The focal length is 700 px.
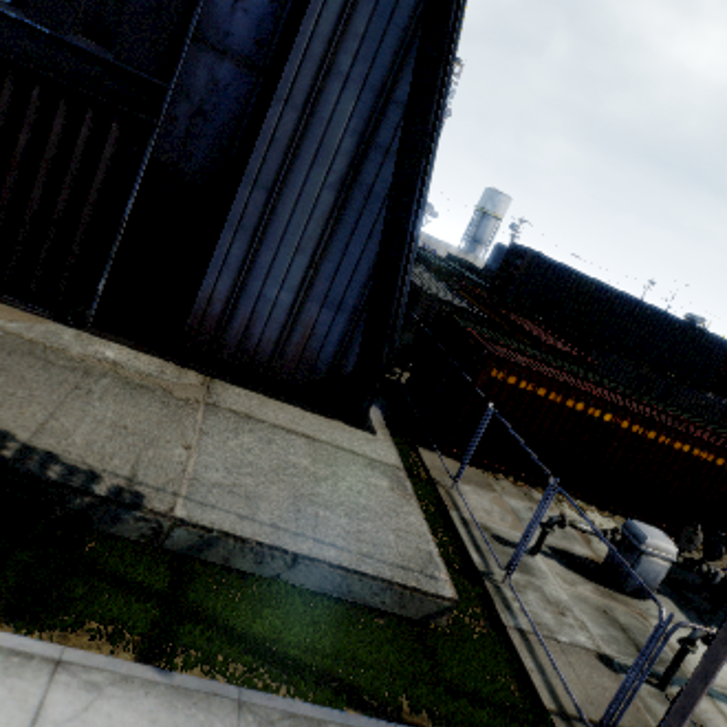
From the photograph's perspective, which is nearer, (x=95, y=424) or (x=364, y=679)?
(x=364, y=679)

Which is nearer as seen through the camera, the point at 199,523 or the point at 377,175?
the point at 199,523

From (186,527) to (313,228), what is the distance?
739 cm

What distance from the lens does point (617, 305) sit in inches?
1334

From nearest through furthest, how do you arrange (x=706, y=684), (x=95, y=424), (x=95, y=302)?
1. (x=706, y=684)
2. (x=95, y=424)
3. (x=95, y=302)

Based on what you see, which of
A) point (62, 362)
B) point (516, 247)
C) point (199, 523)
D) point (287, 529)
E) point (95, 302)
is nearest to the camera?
point (199, 523)

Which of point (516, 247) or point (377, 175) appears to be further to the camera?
point (516, 247)

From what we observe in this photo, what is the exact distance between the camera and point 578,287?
33330 millimetres

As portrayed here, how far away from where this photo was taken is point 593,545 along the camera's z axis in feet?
54.5

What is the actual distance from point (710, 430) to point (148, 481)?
18435mm

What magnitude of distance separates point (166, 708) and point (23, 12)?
12.0 metres

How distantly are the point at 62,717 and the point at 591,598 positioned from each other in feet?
33.8

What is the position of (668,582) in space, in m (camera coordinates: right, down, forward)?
(7.25, 5.19, 16.32)

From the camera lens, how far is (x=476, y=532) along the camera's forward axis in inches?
569

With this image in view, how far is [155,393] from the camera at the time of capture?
42.8ft

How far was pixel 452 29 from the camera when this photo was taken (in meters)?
13.7

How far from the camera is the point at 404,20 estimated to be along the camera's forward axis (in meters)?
13.8

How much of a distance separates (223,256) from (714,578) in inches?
500

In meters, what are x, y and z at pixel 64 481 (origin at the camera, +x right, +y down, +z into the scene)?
(-3.78, 1.51, 9.17)

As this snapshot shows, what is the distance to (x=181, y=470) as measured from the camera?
1070 cm

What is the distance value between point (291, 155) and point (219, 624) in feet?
30.6

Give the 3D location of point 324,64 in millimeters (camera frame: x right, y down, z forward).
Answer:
(-714, -5833, 13885)

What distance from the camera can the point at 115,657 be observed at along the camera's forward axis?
25.2ft
